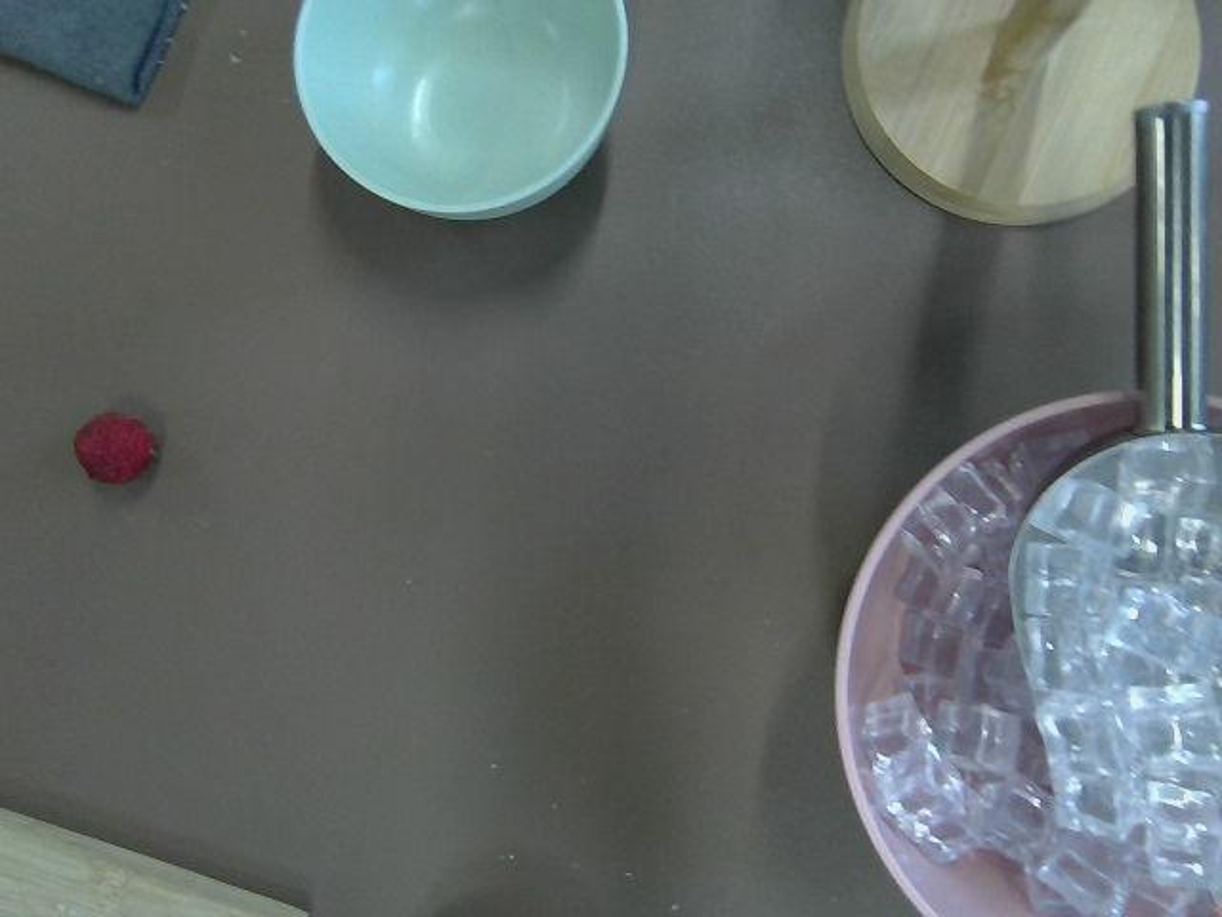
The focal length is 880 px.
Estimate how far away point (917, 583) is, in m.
0.35
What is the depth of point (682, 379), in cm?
39.2
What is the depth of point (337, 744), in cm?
39.3
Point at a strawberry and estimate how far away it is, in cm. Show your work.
Position in the image: (115, 447)
Edges: (91, 421), (142, 478)
Apparent size = √((142 - 91)² + (478 - 421)²) = 76 px
Real size ≈ 3.2 cm
Depth = focal length × real size / apparent size = 880 × 3.2 / 76 = 37.1 cm
